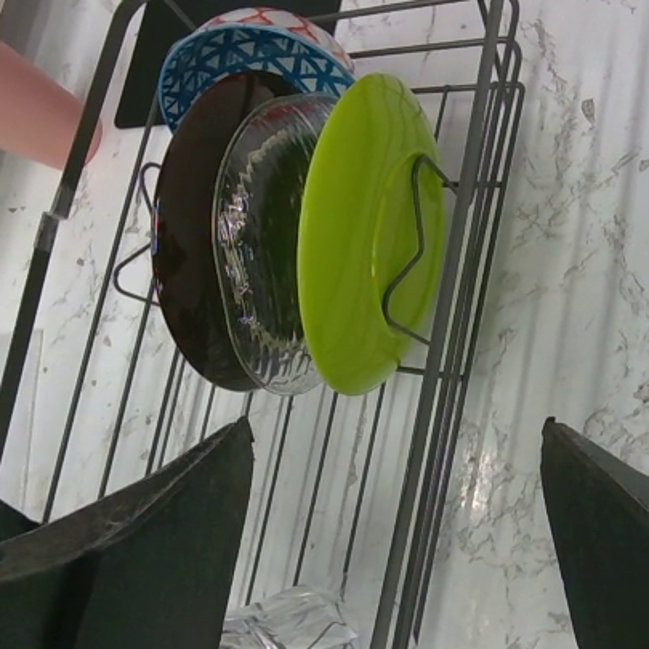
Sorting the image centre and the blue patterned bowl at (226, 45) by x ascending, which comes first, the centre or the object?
The object

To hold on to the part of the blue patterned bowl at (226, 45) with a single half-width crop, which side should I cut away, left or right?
Right

